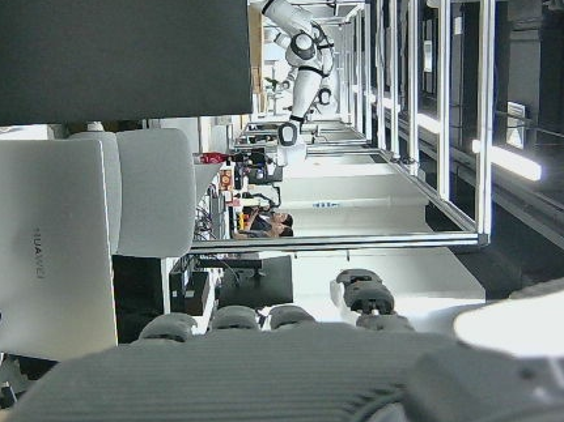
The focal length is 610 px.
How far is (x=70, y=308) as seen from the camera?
0.800m

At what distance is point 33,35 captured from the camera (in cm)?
63.8

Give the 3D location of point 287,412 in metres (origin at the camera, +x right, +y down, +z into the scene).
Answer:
(0.001, 0.029, 0.088)

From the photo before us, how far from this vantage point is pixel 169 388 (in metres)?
0.096

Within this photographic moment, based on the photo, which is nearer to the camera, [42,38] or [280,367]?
[280,367]

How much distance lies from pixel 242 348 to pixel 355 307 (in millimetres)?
171

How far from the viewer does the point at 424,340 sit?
0.114 m

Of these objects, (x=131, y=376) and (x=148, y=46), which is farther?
(x=148, y=46)

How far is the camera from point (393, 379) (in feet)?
0.322

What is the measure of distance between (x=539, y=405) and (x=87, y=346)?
0.812 meters

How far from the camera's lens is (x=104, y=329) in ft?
2.657

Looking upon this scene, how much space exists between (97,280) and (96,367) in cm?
72.1

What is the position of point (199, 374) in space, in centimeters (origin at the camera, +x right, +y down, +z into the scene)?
(-1.2, 2.5, 9.3)

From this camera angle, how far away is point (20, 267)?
2.588ft

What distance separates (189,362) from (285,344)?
0.061 ft

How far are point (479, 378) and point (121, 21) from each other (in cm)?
62.5

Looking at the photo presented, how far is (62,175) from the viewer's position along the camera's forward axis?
737 millimetres

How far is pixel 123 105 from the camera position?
0.668 meters

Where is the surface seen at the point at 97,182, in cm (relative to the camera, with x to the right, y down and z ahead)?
(-22.6, -3.5, 73.4)

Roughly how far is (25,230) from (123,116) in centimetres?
22.2
